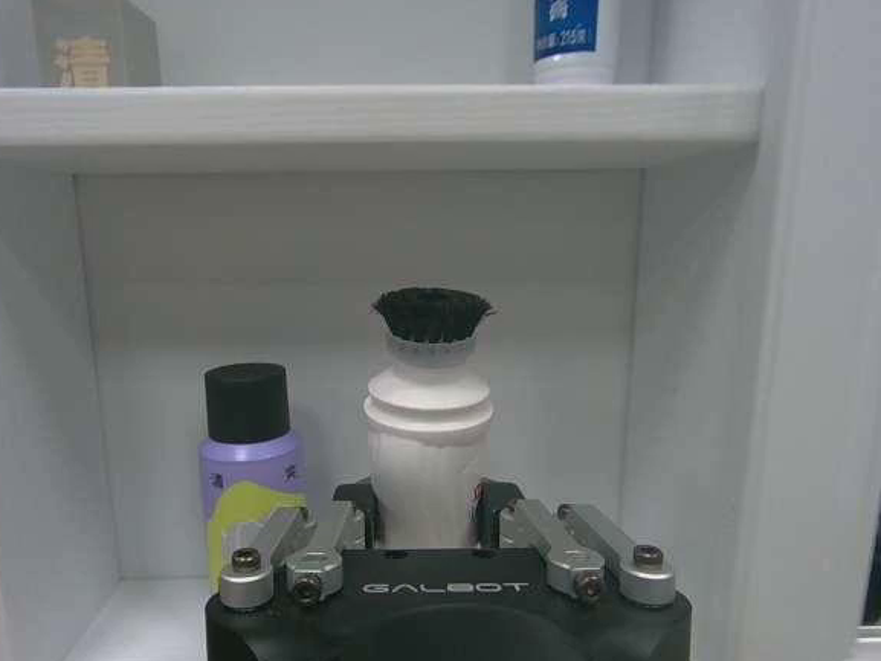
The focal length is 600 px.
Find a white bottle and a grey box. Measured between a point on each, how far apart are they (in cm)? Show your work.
White bottle: at (577, 16), depth ~ 23.7 cm
Grey box: at (95, 38), depth ~ 22.0 cm
Offset in the image plane ~ 18.5 cm
Depth offset = 23.7 - 22.0 = 1.7 cm
Total distance = sqrt(offset in the image plane**2 + depth offset**2) = sqrt(18.5**2 + 1.7**2) = 18.6 cm
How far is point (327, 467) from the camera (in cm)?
31.1
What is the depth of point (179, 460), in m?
0.31
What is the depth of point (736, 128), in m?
0.19
